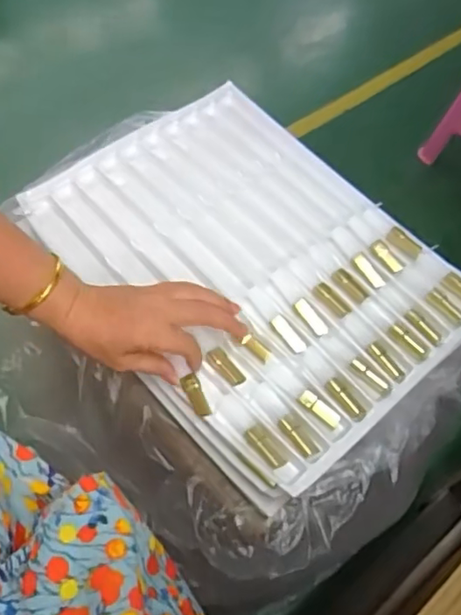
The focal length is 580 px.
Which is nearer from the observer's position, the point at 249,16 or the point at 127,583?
the point at 127,583

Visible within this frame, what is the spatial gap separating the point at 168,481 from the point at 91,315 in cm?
19.5

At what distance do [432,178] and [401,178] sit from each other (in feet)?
0.232

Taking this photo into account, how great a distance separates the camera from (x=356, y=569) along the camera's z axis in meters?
0.855

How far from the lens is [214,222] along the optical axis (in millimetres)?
596

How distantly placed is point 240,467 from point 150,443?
0.100m

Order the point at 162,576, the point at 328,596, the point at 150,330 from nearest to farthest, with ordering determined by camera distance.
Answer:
1. the point at 162,576
2. the point at 150,330
3. the point at 328,596

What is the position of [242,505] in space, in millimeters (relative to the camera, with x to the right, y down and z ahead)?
(11, 176, 511)

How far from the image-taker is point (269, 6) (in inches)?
74.35

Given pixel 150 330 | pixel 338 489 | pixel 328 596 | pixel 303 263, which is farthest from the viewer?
pixel 328 596

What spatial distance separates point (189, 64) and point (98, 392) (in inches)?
56.45

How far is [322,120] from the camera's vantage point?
1.502 m

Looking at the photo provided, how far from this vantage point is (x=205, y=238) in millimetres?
584

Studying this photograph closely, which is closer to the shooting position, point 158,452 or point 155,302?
point 155,302

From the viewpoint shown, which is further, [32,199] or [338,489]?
[32,199]

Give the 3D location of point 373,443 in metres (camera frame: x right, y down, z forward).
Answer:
(0.131, 0.126, 0.535)

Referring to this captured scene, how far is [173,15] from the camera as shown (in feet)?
5.961

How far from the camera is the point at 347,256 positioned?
1.964 ft

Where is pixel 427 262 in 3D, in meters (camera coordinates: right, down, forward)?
(0.204, -0.047, 0.610)

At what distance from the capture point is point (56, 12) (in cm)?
171.5

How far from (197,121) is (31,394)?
14.42 inches

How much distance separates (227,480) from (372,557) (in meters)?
0.437

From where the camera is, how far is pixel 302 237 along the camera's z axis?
1.984ft
